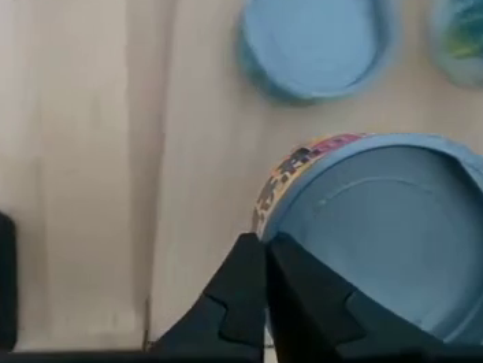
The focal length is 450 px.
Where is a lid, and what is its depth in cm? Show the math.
Pixel: (316, 17)
Endpoints: (244, 21), (393, 21)
Apparent span = 393 − 244 = 149 px
Actual span ≈ 6.5 cm
Distance from the camera = focal length × actual span ÷ apparent span = 450 × 6.5 ÷ 149 = 19.6 cm
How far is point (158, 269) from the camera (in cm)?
21.5
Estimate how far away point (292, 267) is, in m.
0.085
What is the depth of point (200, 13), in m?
0.214
